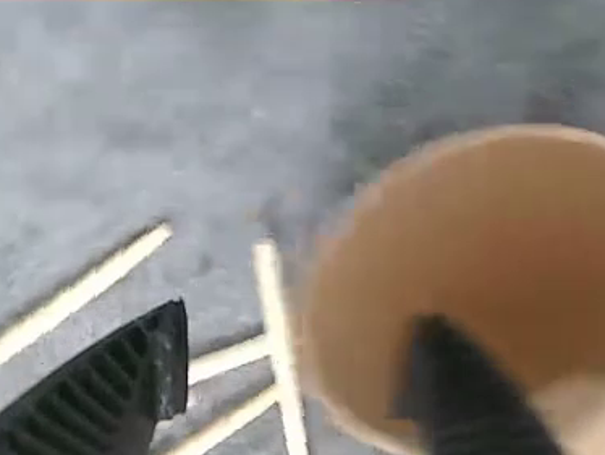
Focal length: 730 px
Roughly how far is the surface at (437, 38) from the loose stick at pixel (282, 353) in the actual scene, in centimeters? The actual distance between the surface at (437, 38) and the loose stick at pixel (282, 353) is close to 9.1 centimeters.
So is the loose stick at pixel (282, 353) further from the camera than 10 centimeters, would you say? Yes.
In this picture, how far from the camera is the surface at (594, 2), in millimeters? The range from the camera to the surface at (594, 2) is 161 millimeters.
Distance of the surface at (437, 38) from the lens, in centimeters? The range from the camera to the surface at (437, 38) is 16.2 centimeters.
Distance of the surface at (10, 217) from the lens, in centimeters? In camera coordinates, the surface at (10, 217) has a depth of 17.7 centimeters.
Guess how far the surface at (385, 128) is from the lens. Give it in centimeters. Along the camera's viewing axis, the surface at (385, 128) is 17.1 centimeters out.
